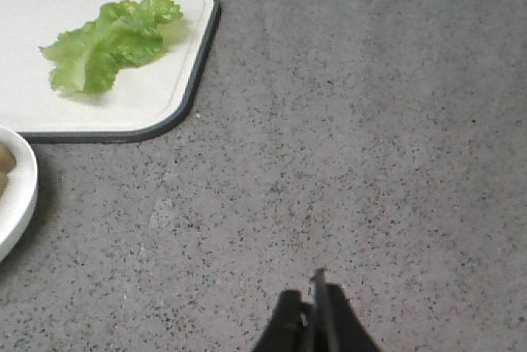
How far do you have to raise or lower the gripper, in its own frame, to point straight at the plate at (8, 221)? Move 0.071 metres down.
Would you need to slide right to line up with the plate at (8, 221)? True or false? false
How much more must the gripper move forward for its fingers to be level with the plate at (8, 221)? 0.216 metres from the fingertips.
